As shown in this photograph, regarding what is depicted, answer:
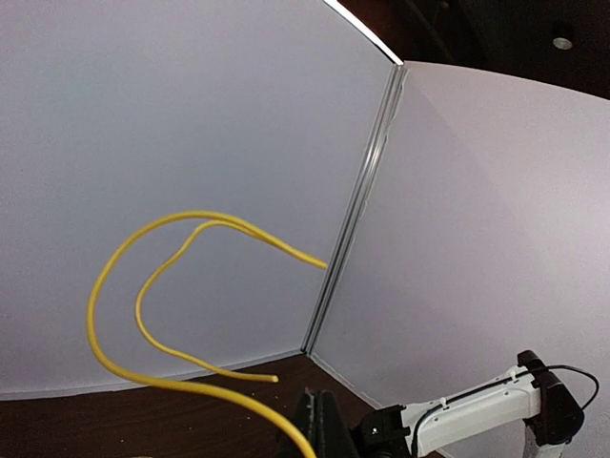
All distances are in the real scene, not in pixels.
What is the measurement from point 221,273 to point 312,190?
307mm

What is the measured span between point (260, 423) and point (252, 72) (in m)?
0.735

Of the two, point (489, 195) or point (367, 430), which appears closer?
point (367, 430)

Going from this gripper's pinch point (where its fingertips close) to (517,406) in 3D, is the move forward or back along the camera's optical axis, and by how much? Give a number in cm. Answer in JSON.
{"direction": "forward", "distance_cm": 20.9}

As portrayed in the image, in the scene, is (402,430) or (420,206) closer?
(402,430)

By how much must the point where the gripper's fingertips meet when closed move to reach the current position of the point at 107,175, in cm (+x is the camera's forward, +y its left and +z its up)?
(36.5, 34.7, 16.0)

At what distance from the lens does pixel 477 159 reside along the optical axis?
2.335 feet

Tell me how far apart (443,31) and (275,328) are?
321.4 cm

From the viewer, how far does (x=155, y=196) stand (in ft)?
1.756

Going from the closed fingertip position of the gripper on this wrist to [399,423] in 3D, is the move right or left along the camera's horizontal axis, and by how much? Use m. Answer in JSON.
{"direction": "right", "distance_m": 0.109}

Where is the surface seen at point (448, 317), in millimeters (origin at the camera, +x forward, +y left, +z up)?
(738, -338, -196)

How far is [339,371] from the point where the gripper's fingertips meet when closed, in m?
0.926

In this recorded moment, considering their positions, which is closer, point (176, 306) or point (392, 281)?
point (176, 306)

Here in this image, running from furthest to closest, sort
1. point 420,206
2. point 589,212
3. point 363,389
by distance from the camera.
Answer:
point 363,389 → point 420,206 → point 589,212

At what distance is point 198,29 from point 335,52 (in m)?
0.357

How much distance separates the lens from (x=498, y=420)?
309mm

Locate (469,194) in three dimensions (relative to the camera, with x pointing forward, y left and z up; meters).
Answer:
(0.724, -0.386, 0.110)

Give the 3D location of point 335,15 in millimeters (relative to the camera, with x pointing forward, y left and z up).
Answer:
(656, -56, 544)

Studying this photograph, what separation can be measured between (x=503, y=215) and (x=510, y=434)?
0.539 meters

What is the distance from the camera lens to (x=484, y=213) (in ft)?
2.284

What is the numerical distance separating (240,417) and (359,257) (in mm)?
547

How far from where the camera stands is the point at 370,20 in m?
2.531

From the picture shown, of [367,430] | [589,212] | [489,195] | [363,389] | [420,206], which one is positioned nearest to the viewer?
[367,430]

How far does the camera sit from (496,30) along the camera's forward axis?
220.1 cm

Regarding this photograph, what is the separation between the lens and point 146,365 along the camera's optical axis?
2.039 feet

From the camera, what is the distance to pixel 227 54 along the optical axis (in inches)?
20.63

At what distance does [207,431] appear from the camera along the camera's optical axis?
54.5cm
